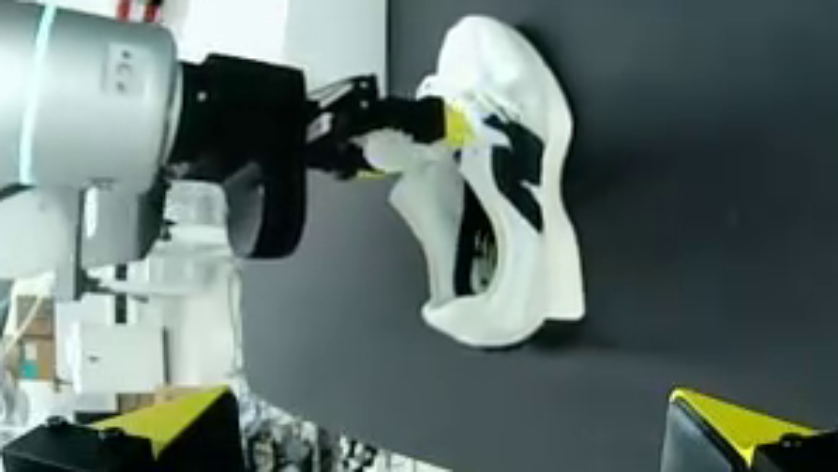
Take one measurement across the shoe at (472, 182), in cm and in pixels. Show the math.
Physical size ≈ 13.3 cm
Endpoints: (394, 188), (559, 177)
Size in the image = √((559 − 394)² + (188 − 177)²) = 165 px
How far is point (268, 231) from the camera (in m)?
0.32
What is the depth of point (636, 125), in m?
0.45
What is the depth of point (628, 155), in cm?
44.9
